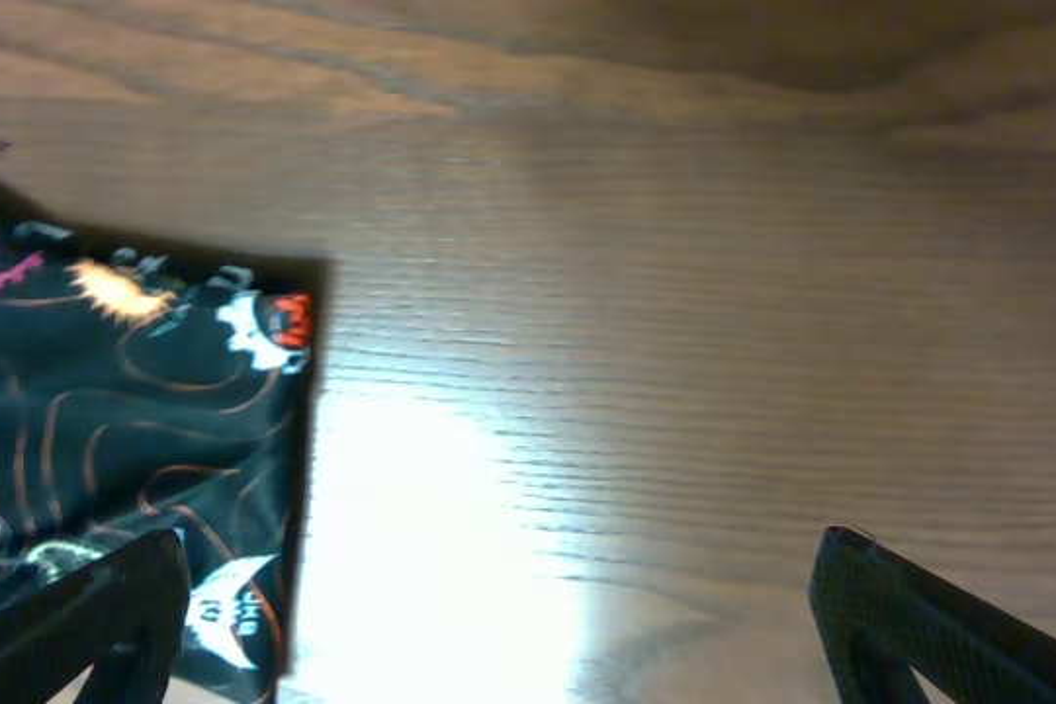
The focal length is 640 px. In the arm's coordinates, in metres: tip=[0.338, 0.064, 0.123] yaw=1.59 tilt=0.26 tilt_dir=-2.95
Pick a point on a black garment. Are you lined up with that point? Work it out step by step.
Black garment: pixel (90, 382)
Where the gripper would land: (514, 381)
Error right in the image ≈ -0.146 m
Error up in the image ≈ 0.002 m
Image right, in the arm's axes = (cos(yaw), sin(yaw)) = (cos(1.59), sin(1.59)) = (-0.019, 1.000)
Image up, in the arm's axes = (-sin(yaw), cos(yaw)) = (-1.000, -0.019)
Move = error right × image right + error up × image up = -0.146 × (-0.019, 1.000) + 0.002 × (-1.000, -0.019) = (0.001, -0.146) m
Target = tip + move = (0.338, 0.064) + (0.001, -0.146) = (0.339, -0.082) m
Distance to move = √(0.001² + (-0.146)²) = 0.146 m
Lined up (within 0.02 m)? 0.146 ≥ 0.02, so no
